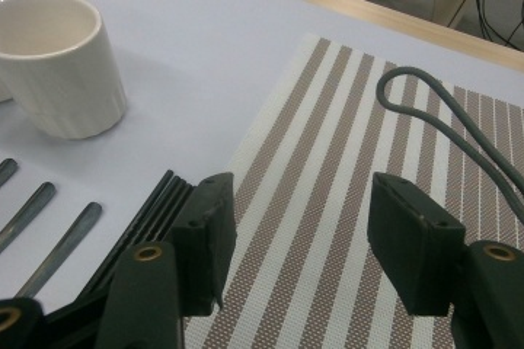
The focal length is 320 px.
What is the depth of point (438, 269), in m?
0.071
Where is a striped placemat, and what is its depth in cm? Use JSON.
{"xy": [310, 298], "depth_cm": 17.5}
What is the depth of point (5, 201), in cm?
18.4
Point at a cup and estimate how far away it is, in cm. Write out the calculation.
Location: (38, 39)
Edge pixels: (12, 93), (103, 23)
Size in the image = √((103 − 12)² + (93 − 23)²) = 115 px
Actual size ≈ 6.4 cm
Depth = focal length × actual size / size in the image = 320 × 6.4 / 115 = 17.8 cm
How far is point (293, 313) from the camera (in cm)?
17.0
